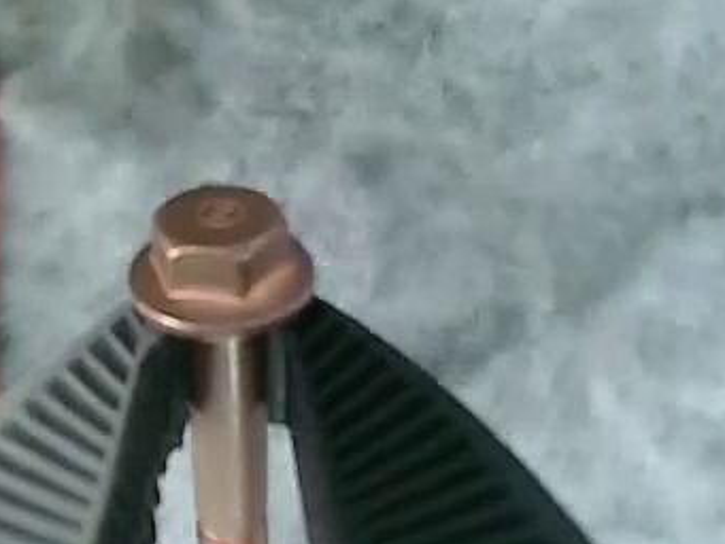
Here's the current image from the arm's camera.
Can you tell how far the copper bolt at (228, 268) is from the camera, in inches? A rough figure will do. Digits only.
4

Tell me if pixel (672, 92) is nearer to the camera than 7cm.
No.

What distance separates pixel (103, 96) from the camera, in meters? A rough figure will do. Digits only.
0.12

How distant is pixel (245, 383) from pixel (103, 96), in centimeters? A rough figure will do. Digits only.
4

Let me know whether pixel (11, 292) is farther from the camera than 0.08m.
Yes.

